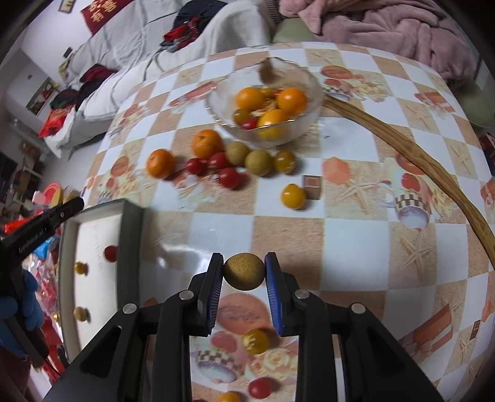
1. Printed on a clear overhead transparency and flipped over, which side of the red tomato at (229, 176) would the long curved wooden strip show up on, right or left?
Left
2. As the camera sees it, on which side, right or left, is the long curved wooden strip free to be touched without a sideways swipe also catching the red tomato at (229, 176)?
Right
